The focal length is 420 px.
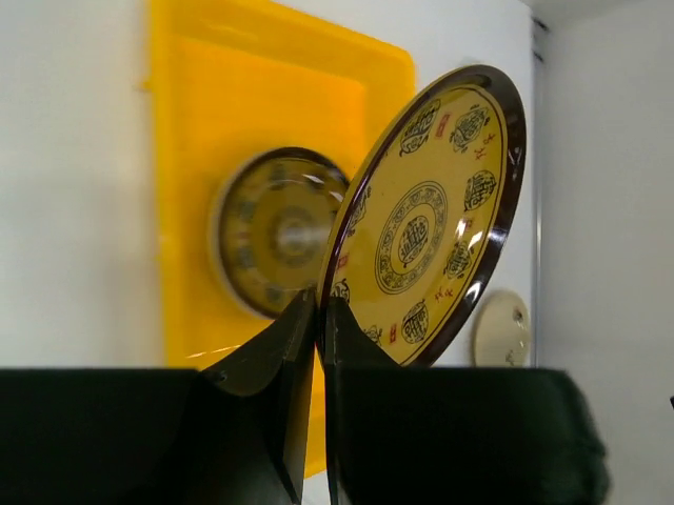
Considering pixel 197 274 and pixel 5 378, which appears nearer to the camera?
pixel 5 378

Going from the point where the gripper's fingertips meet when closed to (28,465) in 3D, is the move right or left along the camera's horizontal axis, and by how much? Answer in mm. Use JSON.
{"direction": "left", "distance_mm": 16}

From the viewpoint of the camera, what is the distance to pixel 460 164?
18.2 centimetres

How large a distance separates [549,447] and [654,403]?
2.675 feet

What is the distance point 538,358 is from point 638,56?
52.7cm

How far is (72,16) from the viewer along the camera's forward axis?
0.886 ft

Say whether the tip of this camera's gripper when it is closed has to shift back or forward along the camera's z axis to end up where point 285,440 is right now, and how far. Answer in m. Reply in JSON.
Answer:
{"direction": "back", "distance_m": 0.080}

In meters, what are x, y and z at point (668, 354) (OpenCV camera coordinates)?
(0.508, 0.150, 0.628)

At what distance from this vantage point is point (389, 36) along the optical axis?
46.0 cm

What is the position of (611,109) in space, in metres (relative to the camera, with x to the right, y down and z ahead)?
(0.439, -0.234, 0.654)

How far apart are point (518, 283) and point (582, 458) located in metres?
0.69

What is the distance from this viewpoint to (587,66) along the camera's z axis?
26.54 inches

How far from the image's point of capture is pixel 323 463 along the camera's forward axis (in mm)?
63

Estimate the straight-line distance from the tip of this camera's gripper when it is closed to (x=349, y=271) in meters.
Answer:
0.02

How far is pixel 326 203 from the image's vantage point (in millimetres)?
379

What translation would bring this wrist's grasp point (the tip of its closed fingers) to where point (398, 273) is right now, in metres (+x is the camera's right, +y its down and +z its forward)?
(0.033, -0.009, 0.033)

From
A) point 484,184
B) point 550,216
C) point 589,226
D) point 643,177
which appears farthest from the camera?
point 550,216

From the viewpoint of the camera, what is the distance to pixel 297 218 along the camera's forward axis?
1.190 ft

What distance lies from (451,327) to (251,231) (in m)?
0.18

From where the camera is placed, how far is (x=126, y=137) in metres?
0.29

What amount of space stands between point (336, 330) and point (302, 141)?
31.3cm

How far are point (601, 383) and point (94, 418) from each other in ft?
2.78

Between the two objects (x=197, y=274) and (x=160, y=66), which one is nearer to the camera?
(x=160, y=66)

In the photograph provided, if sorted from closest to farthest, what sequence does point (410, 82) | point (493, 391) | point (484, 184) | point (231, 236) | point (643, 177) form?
point (493, 391) < point (484, 184) < point (231, 236) < point (410, 82) < point (643, 177)

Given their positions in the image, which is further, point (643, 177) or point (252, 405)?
point (643, 177)

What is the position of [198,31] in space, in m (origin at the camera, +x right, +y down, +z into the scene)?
(-0.103, -0.168, 0.305)

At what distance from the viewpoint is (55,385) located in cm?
3.3
